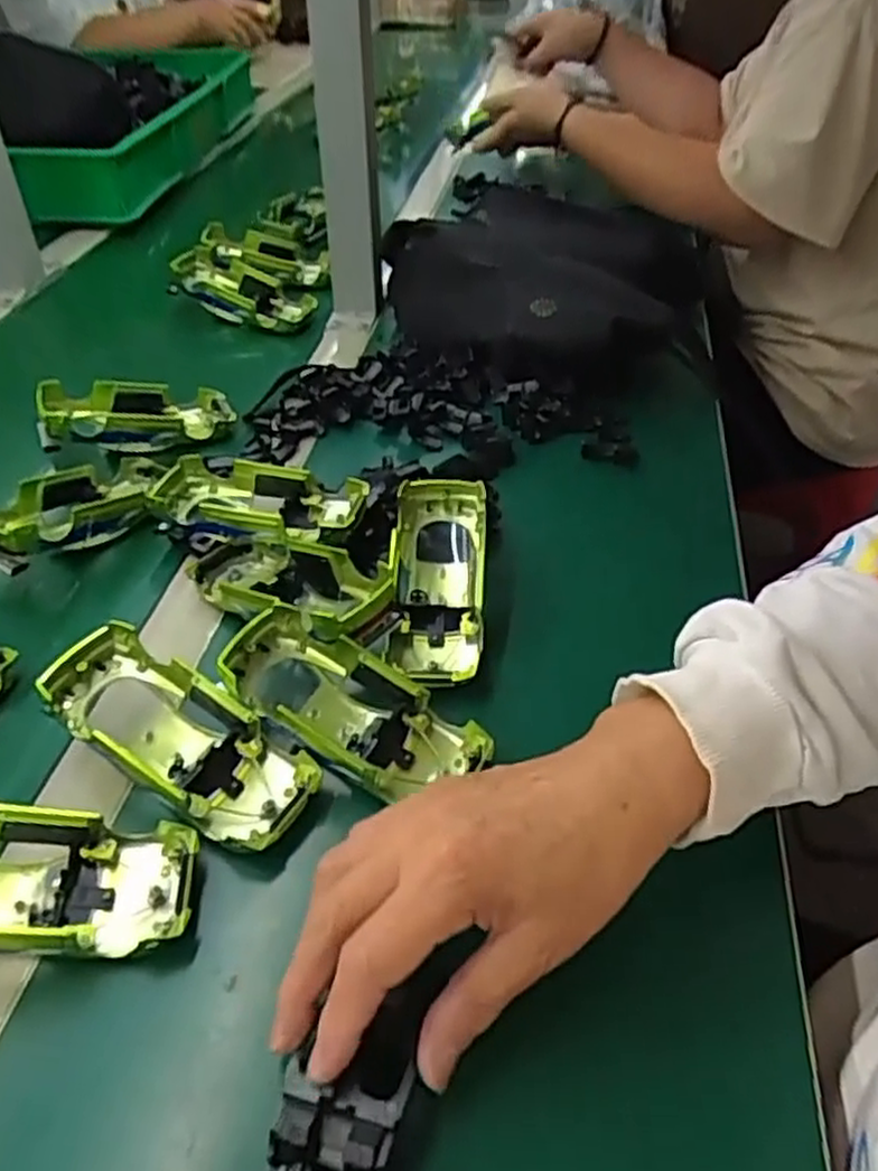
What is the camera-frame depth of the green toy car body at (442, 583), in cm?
46.4
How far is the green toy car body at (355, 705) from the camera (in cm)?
39.9
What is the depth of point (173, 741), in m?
0.368
